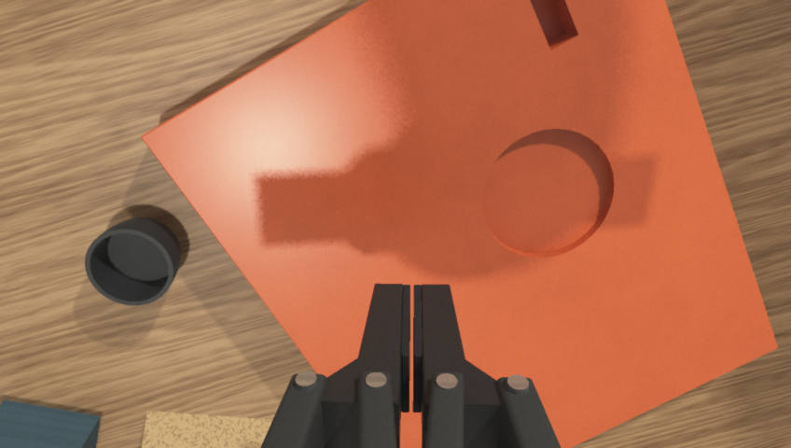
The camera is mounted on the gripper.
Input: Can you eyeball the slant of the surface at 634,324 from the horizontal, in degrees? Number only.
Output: 0
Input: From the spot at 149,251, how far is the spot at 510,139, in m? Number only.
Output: 0.144
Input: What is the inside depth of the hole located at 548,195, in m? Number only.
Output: 0.004
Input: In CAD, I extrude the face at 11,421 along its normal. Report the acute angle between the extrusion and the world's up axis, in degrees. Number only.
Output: 90
